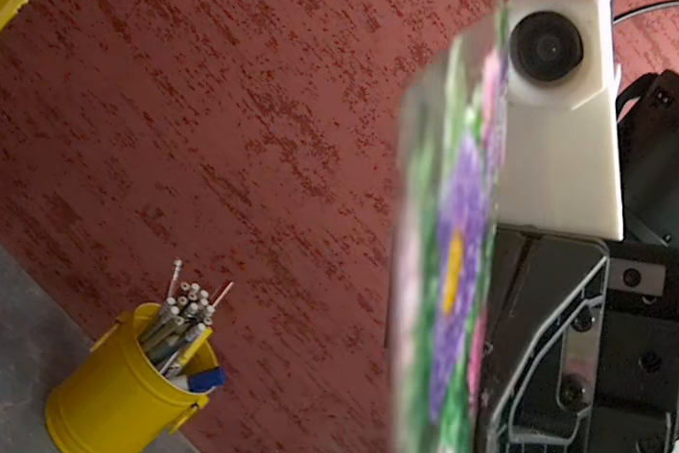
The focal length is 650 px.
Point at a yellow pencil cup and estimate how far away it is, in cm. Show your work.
Pixel: (115, 403)
Endpoints: (91, 351), (151, 440)
Apparent span = √((151 - 91)² + (440 - 351)²) = 107 px
Physical span ≈ 8.9 cm
Depth = focal length × physical span / apparent span = 650 × 8.9 / 107 = 54.1 cm
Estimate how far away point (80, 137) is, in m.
0.69
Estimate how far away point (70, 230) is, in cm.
71.6
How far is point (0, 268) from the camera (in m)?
0.63
